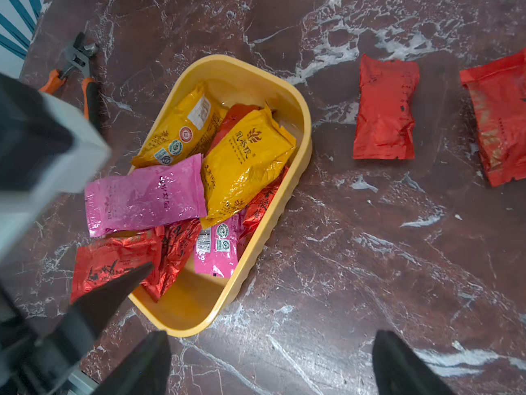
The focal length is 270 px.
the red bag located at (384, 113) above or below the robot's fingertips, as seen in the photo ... above
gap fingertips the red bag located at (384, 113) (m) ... 0.22
